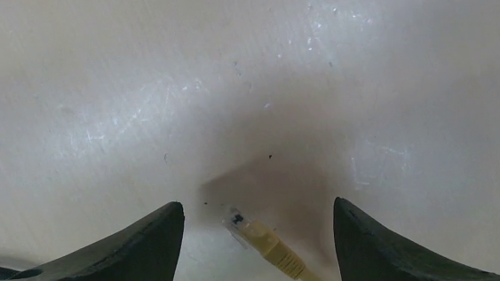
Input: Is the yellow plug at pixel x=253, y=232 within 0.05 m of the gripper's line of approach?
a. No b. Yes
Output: b
